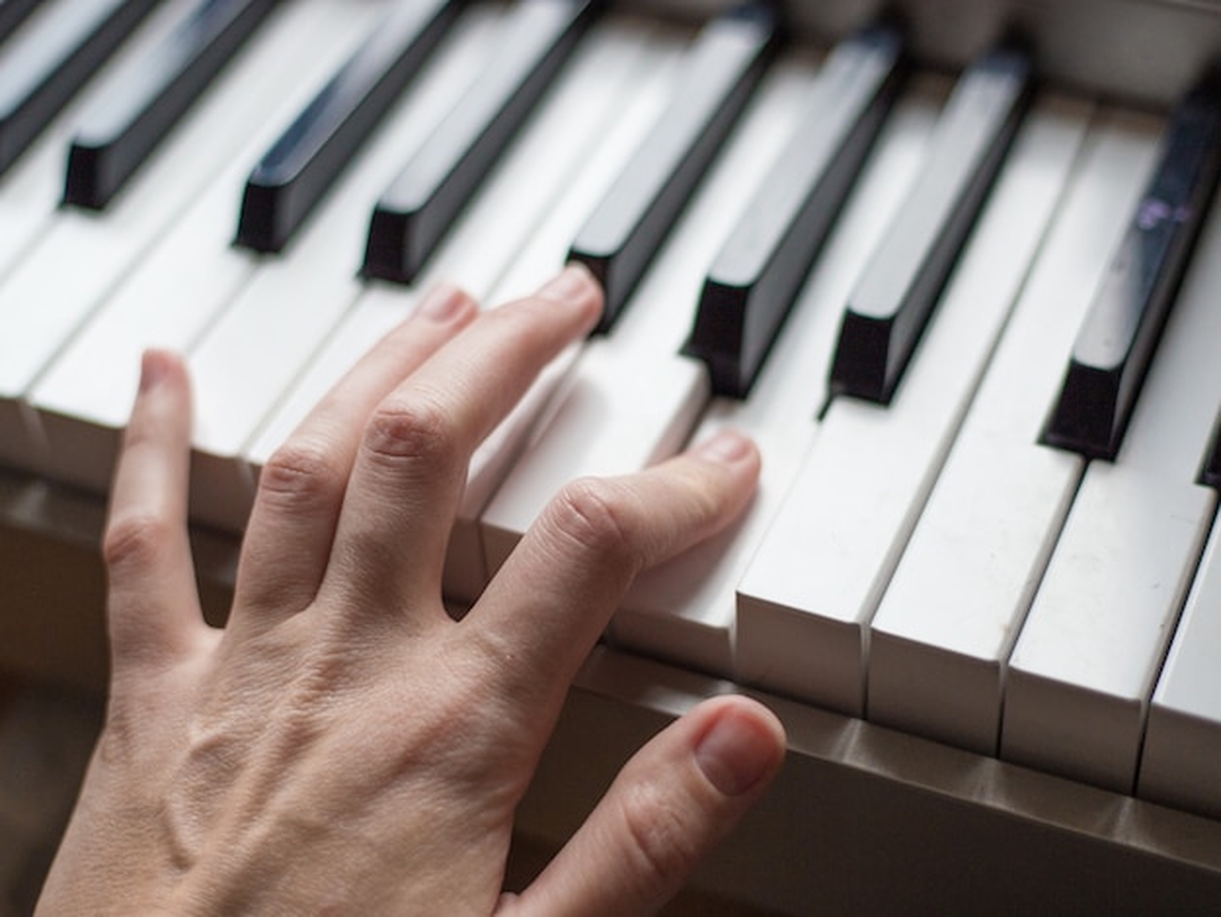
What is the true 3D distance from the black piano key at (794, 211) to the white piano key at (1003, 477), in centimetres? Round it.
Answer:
Around 7 centimetres, point to point.
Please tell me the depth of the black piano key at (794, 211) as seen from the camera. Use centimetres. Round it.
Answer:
52 centimetres.
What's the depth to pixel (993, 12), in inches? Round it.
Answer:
It's roughly 22 inches from the lens.
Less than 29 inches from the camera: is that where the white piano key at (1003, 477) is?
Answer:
yes
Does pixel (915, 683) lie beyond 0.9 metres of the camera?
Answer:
no
